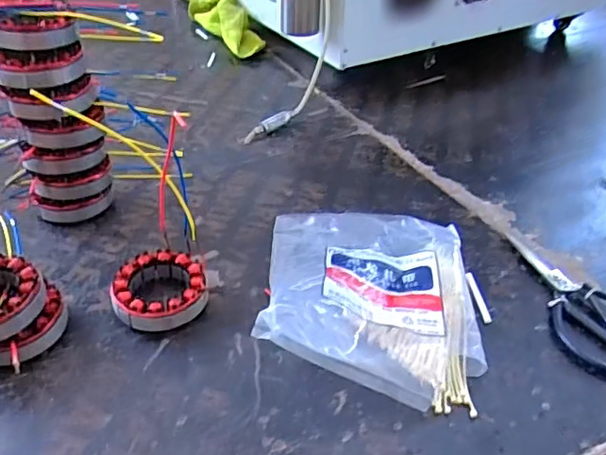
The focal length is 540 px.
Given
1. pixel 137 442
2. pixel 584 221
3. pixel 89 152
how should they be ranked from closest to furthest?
1. pixel 137 442
2. pixel 89 152
3. pixel 584 221

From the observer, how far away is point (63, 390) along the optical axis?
1.455ft

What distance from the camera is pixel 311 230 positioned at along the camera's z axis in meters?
0.613

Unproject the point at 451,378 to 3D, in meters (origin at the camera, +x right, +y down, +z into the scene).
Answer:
(0.127, 0.129, 0.462)

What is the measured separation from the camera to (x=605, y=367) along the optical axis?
478mm

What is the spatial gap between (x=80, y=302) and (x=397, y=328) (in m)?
0.302

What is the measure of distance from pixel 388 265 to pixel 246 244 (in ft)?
0.515

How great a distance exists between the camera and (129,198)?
0.657m

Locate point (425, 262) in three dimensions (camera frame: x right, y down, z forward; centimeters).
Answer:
(12.8, 3.7, 56.4)

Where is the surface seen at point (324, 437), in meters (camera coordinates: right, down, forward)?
(0.016, 0.163, 0.419)

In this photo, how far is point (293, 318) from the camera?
427mm

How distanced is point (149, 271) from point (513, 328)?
0.357 m

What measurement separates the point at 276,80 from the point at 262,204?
36.5 centimetres

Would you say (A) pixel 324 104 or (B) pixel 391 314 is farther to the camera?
(A) pixel 324 104

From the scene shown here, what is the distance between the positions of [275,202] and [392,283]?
0.644 ft

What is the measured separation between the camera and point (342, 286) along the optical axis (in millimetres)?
496

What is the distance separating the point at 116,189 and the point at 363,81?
48.7 cm

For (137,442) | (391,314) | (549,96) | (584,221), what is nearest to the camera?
(137,442)

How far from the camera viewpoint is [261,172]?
27.98 inches

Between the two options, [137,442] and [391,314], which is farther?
[391,314]

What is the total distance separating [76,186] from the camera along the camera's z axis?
1.929 feet

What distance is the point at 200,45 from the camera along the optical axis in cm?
105.2

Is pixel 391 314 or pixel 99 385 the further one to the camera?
pixel 391 314
